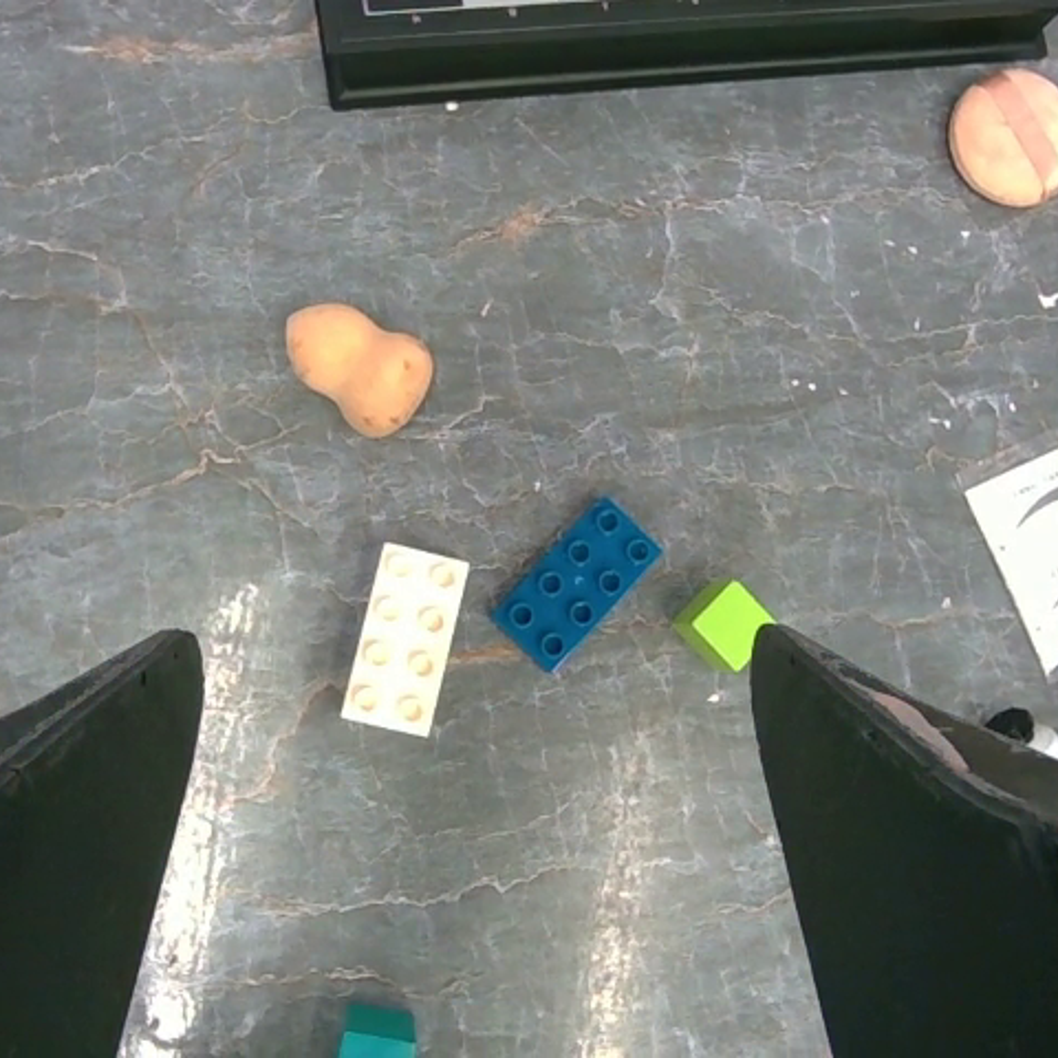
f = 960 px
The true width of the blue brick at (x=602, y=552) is 3.1 centimeters.
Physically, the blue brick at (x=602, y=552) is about 6.3 centimeters in length.
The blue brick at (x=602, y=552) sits 35.9 centimeters from the camera.
